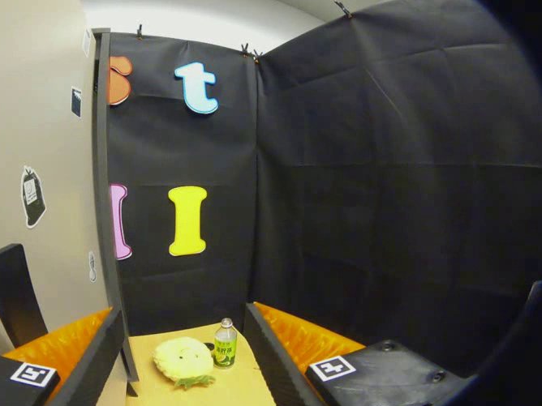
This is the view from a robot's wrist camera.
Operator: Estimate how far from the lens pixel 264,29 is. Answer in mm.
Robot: 1245 millimetres.
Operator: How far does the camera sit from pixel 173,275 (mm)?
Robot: 967 millimetres.
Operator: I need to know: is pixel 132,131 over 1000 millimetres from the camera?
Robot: No.
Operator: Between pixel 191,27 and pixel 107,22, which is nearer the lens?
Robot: Pixel 107,22.
